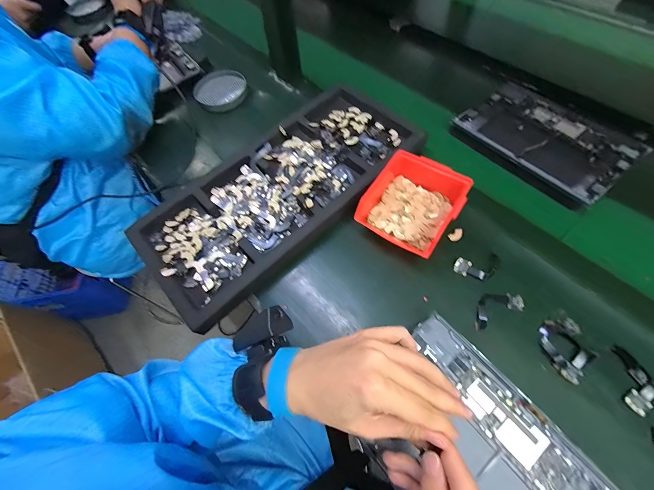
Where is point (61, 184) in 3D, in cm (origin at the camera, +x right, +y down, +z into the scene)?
(-51.2, -11.7, 56.4)

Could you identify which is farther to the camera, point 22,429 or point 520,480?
point 520,480

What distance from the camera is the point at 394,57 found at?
0.938m

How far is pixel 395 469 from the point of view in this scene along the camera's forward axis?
9.98 inches

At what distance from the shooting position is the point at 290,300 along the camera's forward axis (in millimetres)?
424

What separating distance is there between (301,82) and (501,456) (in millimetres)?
717

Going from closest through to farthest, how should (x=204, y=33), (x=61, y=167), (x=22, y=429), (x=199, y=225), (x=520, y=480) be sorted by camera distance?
1. (x=22, y=429)
2. (x=520, y=480)
3. (x=199, y=225)
4. (x=61, y=167)
5. (x=204, y=33)

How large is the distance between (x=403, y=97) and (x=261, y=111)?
11.99 inches

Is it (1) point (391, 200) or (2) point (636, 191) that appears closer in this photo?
(1) point (391, 200)

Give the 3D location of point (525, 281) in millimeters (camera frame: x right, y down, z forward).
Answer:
(279, 51, 410)

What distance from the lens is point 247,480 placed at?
380 mm

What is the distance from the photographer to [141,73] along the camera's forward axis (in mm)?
519

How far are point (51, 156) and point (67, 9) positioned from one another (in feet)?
2.401

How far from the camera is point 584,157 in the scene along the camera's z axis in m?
0.477

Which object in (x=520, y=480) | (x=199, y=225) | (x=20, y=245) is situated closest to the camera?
(x=520, y=480)

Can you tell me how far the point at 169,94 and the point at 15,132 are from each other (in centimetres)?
29.2

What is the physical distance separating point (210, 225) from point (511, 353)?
468 mm

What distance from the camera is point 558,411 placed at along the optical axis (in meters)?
0.342

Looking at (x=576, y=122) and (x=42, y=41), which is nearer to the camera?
(x=576, y=122)

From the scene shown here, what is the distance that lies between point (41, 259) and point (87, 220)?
0.697m

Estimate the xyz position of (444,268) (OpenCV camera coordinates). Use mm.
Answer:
(171, 34, 424)

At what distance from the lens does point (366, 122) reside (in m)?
0.553

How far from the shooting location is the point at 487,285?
1.351 ft
